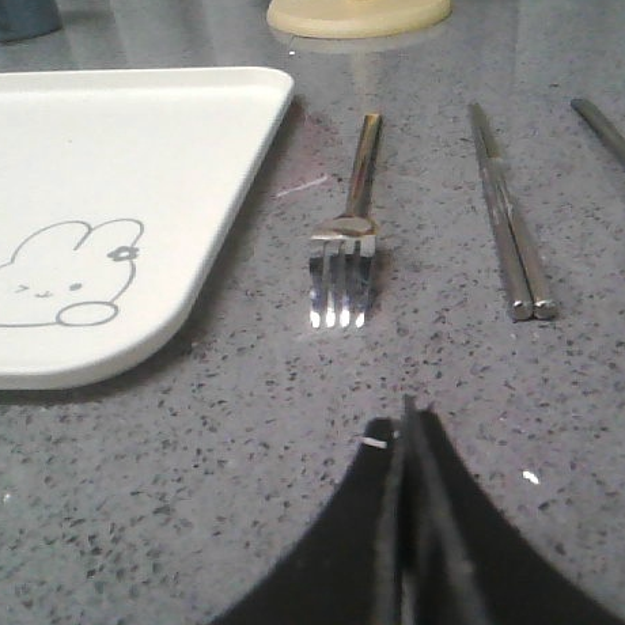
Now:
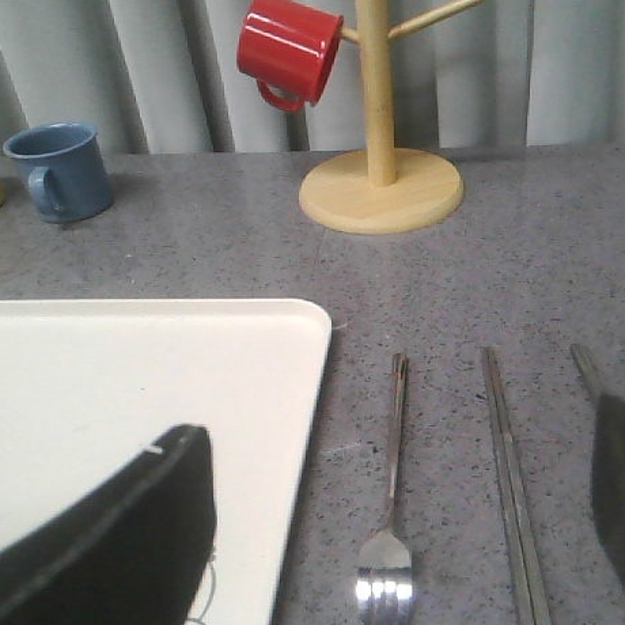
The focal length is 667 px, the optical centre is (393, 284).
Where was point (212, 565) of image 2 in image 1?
[133, 262]
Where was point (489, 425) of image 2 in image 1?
[475, 157]
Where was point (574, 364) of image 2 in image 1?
[575, 114]
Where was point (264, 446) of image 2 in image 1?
[207, 177]
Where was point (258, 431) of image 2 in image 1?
[202, 167]
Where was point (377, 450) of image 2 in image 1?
[341, 179]
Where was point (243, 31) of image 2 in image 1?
out of view
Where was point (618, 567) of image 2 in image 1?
on the gripper
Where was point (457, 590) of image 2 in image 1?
[433, 276]
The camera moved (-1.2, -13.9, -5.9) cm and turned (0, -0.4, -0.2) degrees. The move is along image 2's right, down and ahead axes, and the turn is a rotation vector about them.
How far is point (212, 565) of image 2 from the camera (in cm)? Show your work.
Same point in image 1: (133, 262)
Lens distortion: small
Without the rotation = (133, 262) rotated by (0, 0.4, 0.2) degrees = (138, 261)
Disparity in y = 261 − 565 = -304 px
Pixels from centre = 261 − 284 = -23 px
Depth = (focal length × move down − pixels from centre × move ahead) ÷ disparity = (667 × (-13.9) − (-23) × (-5.9)) ÷ (-304) = (-9271.3 − 135.7) ÷ (-304) = -9407 ÷ (-304) = 30.9 cm
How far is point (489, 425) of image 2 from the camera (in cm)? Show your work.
Same point in image 1: (475, 157)
Lens distortion: small
Without the rotation = (475, 157) rotated by (0, 0.4, 0.2) degrees = (480, 157)
Disparity in y = 157 − 425 = -268 px
Pixels from centre = 157 − 284 = -127 px
Depth = (focal length × move down − pixels from centre × move ahead) ÷ disparity = (667 × (-13.9) − (-127) × (-5.9)) ÷ (-268) = (-9271.3 − 749.3) ÷ (-268) = -10020.6 ÷ (-268) = 37.4 cm
